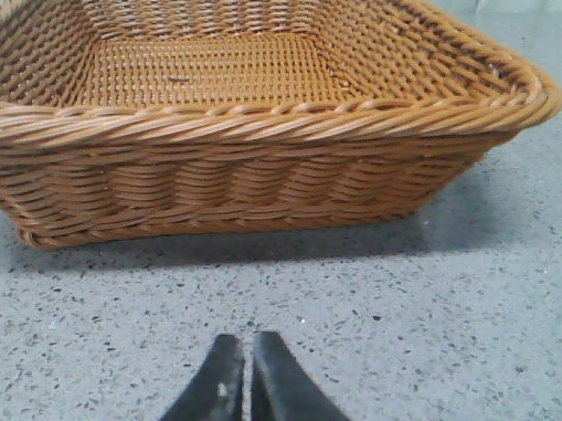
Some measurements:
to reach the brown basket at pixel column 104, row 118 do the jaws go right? Nope
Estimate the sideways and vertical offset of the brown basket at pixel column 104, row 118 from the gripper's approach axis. 4.3 cm left, 4.8 cm up
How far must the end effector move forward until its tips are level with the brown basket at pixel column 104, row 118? 7.6 cm
